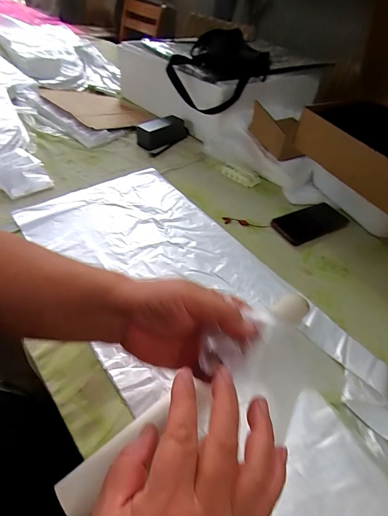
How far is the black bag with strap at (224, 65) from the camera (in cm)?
72.8
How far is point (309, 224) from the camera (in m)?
0.612
